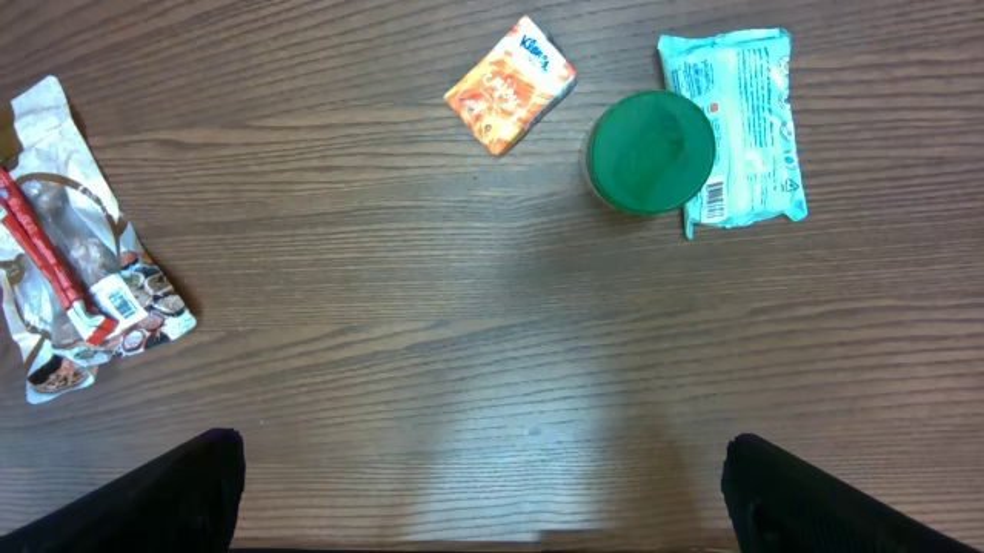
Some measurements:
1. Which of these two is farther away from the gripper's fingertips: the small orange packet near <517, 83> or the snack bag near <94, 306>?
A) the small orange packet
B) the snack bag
B) the snack bag
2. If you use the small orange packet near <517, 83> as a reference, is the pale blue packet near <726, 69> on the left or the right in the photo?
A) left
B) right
B) right
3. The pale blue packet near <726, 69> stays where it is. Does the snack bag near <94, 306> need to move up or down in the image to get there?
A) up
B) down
A) up
